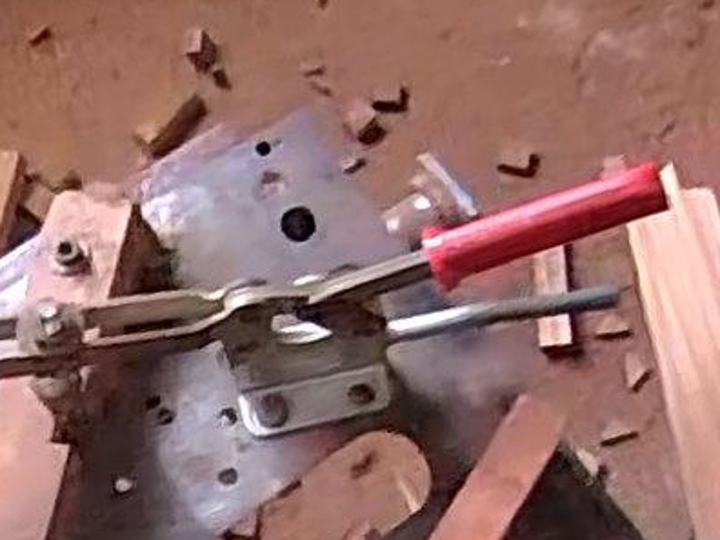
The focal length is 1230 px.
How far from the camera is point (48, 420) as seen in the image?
0.52m

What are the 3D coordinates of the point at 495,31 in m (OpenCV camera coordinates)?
(0.175, -0.308, 1.599)

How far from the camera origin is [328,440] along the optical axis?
0.56 m

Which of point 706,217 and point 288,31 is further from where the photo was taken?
point 288,31

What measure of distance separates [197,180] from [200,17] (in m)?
1.06

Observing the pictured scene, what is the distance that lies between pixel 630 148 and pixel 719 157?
107 mm

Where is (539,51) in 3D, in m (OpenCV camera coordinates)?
(0.230, -0.280, 1.587)

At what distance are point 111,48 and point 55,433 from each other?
114.2cm

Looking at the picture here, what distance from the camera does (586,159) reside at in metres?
1.54

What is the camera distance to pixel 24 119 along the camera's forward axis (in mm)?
1536

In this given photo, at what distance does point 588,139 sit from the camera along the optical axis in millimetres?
1546

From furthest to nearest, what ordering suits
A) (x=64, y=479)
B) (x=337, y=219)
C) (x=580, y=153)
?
(x=580, y=153), (x=337, y=219), (x=64, y=479)

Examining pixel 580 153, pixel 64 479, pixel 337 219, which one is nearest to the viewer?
pixel 64 479

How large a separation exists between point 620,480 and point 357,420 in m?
0.86

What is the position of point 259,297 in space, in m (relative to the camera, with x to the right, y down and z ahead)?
(-0.039, 0.011, 0.472)

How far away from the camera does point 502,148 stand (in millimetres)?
1541

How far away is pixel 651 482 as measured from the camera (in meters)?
1.35

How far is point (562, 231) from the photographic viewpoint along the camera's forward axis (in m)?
0.47

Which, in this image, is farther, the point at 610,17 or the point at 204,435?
the point at 610,17

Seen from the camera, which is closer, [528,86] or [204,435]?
[204,435]

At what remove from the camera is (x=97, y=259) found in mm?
555

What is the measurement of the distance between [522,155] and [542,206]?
3.556 feet

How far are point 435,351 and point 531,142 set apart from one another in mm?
1015
